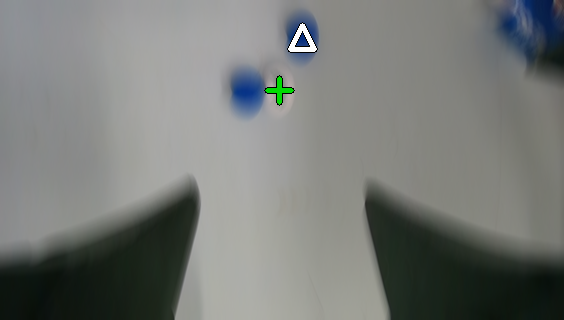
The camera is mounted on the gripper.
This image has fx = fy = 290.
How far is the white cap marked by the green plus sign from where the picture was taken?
around 27.3 cm

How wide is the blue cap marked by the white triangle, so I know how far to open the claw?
around 3.3 cm

